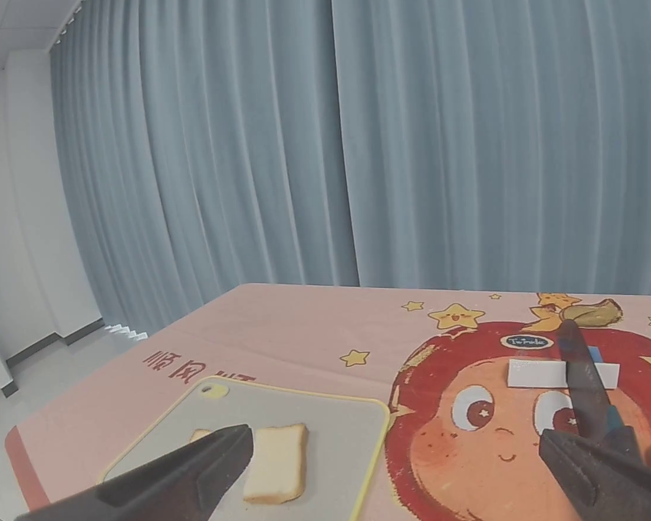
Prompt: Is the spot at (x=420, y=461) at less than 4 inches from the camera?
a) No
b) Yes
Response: a)

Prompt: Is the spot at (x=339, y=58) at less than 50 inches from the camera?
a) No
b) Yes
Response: b)

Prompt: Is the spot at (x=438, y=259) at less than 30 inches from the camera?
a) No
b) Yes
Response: a)

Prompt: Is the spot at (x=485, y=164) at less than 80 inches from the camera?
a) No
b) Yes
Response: b)

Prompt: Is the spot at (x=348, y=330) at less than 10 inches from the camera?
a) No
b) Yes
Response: a)

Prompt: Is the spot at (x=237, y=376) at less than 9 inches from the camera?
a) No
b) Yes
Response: a)

